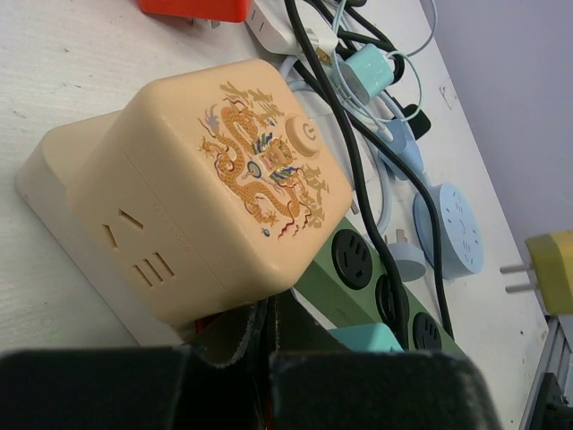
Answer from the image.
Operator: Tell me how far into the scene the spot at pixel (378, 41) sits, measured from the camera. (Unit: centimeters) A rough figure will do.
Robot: Around 36 centimeters.
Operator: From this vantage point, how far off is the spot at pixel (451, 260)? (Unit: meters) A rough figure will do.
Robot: Around 0.34 meters.
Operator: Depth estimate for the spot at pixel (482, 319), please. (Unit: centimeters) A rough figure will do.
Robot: Around 41 centimeters.
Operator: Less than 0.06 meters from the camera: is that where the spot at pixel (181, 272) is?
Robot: Nope.
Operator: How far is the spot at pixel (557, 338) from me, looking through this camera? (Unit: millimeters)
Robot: Around 611 millimeters.
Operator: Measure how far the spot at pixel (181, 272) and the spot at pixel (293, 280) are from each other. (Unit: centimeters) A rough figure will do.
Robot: Around 3 centimeters.
